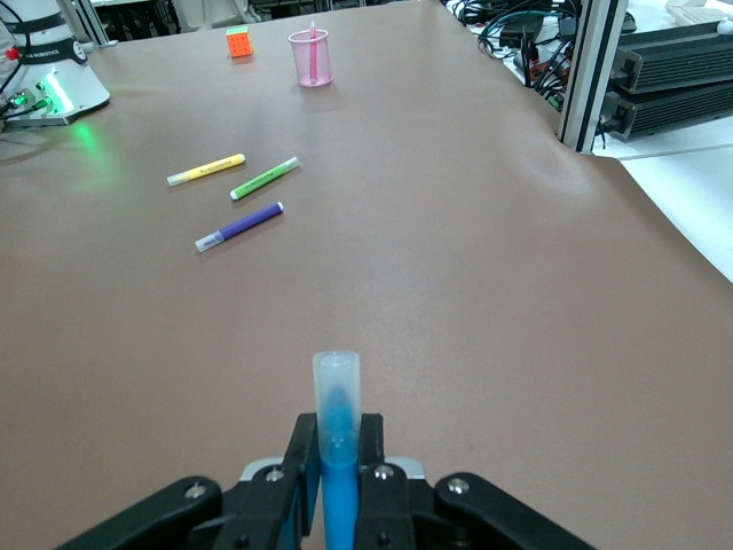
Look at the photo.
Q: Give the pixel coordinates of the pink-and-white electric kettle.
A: not in frame
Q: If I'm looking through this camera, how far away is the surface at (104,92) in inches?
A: about 42.1 inches
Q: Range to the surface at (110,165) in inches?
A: about 32.1 inches
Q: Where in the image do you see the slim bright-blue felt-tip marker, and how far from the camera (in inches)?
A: (336,430), 5.9 inches
